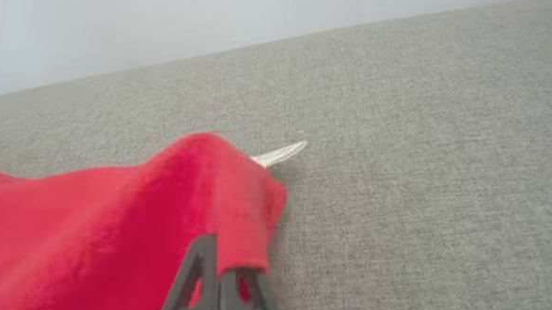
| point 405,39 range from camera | 29.7 cm. |
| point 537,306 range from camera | 13.1 cm. |
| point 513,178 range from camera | 17.4 cm. |
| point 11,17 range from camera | 47.5 cm. |
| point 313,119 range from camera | 23.2 cm. |
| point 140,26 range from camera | 48.3 cm. |
